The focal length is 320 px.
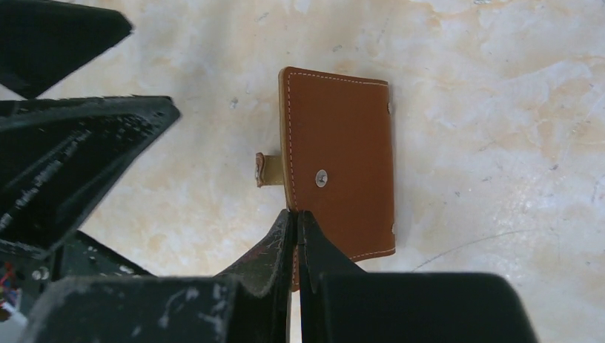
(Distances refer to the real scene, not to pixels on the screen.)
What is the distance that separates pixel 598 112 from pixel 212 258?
10.42 inches

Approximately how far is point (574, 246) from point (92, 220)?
376 millimetres

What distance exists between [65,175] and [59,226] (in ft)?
0.07

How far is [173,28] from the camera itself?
256 mm

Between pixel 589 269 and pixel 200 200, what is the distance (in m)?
0.25

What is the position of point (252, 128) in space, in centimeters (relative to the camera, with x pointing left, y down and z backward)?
(3.7, -3.2, -23.6)

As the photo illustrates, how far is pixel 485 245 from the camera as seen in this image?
18.5cm

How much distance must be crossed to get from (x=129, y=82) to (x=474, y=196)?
11.11 inches

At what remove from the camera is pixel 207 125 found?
251mm

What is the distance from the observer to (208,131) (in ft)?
0.82

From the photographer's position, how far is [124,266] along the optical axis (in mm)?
296

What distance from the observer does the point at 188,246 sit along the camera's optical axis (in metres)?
0.27

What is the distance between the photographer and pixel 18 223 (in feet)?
0.39

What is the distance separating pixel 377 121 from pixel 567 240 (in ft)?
0.40

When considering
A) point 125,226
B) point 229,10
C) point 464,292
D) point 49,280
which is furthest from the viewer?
point 49,280

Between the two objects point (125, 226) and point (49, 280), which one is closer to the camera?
point (125, 226)

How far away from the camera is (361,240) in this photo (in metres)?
0.17

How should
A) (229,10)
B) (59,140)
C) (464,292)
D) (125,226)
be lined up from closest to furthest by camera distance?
1. (464,292)
2. (59,140)
3. (229,10)
4. (125,226)

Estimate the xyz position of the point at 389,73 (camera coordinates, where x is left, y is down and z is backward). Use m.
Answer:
(-0.054, -0.061, -0.198)

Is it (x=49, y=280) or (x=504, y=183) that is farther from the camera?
(x=49, y=280)

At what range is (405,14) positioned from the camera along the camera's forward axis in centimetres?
19.2

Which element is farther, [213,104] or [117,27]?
[213,104]

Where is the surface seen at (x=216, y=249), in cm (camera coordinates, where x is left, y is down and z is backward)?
(6.8, 6.2, -25.6)
